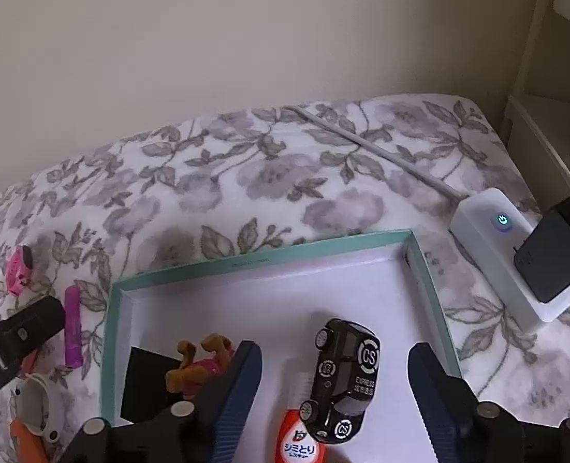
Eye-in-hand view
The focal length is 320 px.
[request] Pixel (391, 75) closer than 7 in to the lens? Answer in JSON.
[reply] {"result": false}
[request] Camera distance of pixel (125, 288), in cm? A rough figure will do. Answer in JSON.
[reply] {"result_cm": 23}
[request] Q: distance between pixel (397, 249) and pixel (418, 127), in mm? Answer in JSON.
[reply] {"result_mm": 177}
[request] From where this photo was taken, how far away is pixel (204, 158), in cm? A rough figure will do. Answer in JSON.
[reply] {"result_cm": 34}
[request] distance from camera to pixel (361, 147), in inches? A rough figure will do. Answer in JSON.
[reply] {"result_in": 12}
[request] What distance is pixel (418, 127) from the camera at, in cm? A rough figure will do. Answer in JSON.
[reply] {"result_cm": 32}
